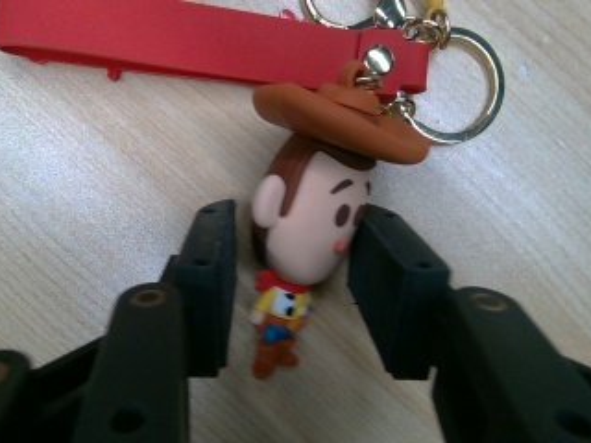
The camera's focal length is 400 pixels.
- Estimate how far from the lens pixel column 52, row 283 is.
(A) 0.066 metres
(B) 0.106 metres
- B
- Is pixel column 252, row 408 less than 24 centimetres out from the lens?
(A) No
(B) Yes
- B
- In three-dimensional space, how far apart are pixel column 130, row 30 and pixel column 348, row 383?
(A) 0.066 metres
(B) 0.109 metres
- B
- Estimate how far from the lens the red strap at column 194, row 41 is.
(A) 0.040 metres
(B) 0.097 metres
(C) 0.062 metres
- B
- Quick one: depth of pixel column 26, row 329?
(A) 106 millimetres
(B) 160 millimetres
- A
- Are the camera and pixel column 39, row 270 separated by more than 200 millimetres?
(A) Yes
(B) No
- B
